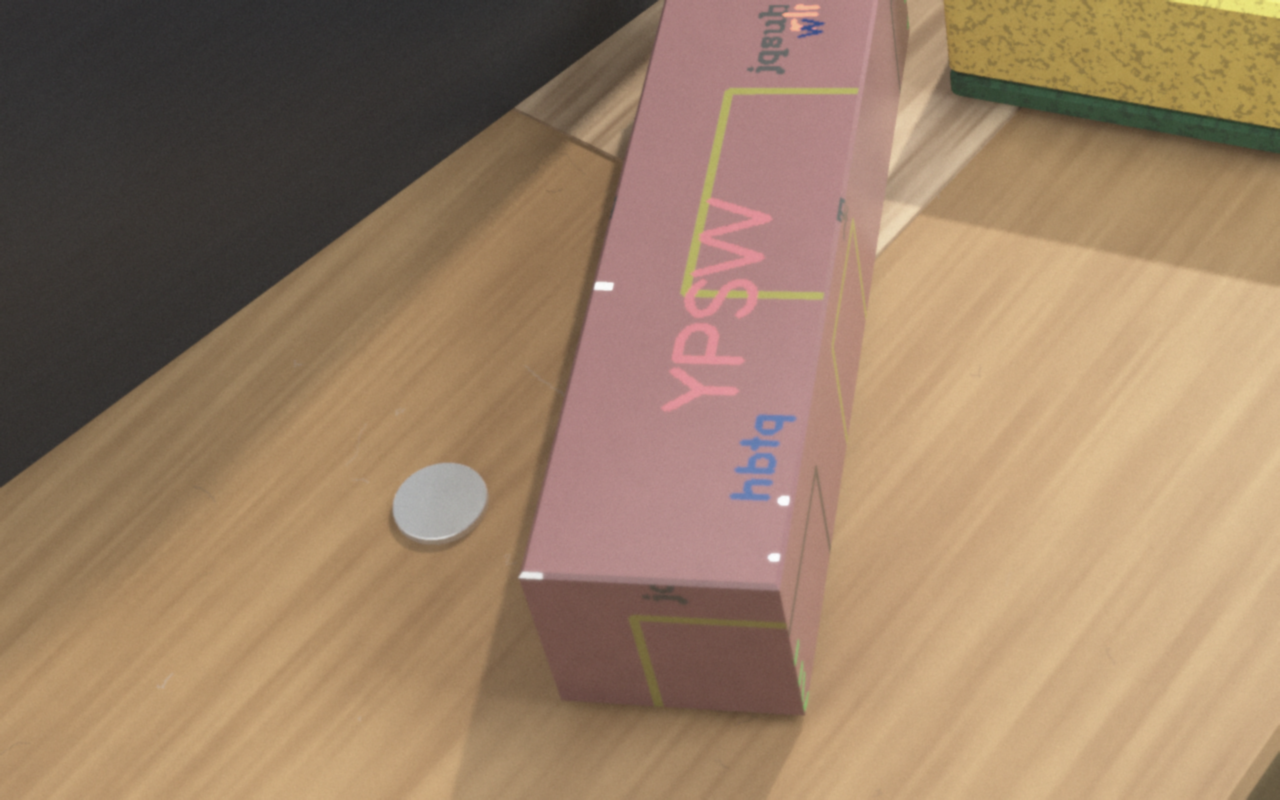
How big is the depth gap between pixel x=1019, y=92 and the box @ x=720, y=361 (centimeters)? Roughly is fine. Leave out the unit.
8
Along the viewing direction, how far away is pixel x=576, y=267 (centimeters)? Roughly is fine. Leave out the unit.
48
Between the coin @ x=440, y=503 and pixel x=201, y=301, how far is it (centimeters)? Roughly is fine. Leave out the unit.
7
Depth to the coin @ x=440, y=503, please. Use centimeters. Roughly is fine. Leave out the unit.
45
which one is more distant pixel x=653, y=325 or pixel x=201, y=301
pixel x=201, y=301
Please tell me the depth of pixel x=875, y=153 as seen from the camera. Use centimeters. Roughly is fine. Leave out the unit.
47
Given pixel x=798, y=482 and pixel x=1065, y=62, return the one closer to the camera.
pixel x=798, y=482
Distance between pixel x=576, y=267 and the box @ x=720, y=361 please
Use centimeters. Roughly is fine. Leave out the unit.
8
